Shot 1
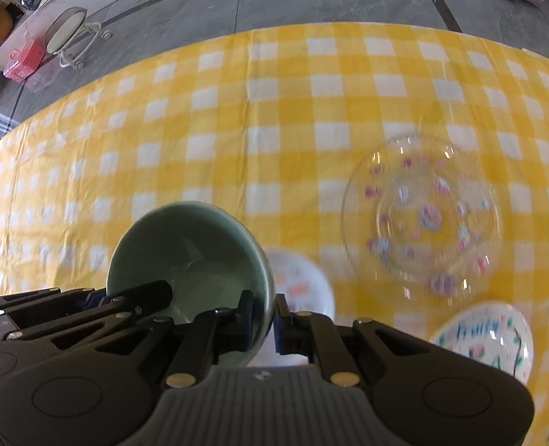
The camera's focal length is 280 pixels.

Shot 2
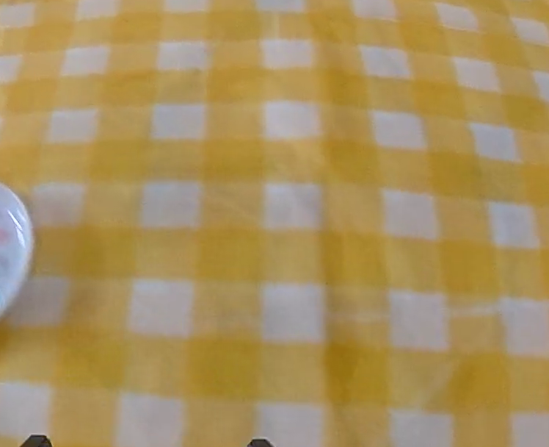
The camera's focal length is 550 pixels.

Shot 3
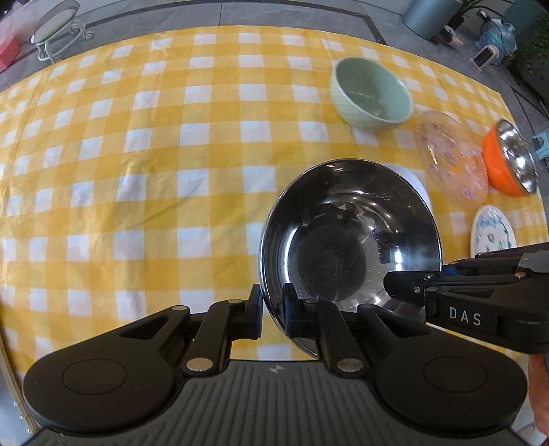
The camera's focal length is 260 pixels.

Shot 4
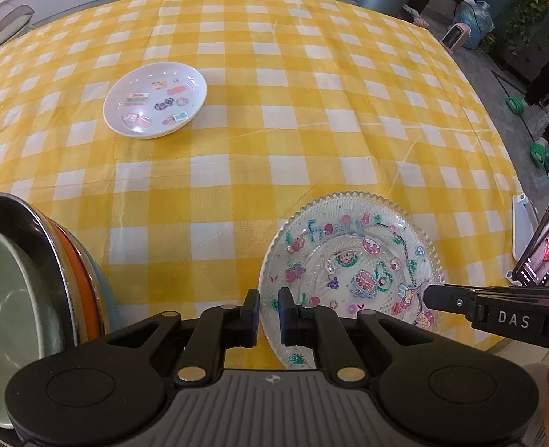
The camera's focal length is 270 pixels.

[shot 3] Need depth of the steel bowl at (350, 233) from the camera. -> 176 millimeters.
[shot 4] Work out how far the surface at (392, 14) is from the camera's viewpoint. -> 1116 millimeters.
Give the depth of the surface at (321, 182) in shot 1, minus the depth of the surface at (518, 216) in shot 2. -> -66 millimeters.
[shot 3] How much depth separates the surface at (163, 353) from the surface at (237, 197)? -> 171 millimeters.
